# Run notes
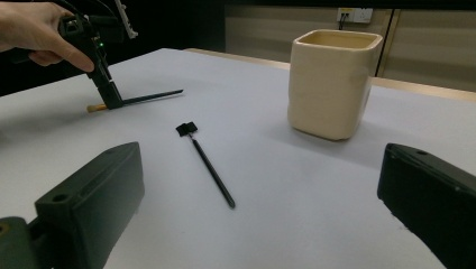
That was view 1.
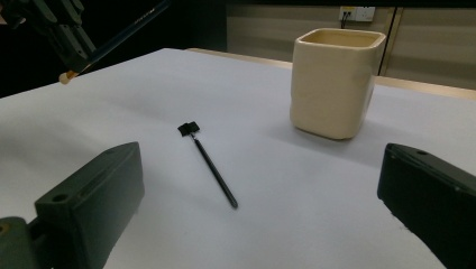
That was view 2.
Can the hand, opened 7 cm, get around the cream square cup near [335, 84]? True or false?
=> false
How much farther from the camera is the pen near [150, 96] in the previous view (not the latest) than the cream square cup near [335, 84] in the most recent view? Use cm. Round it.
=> 17 cm
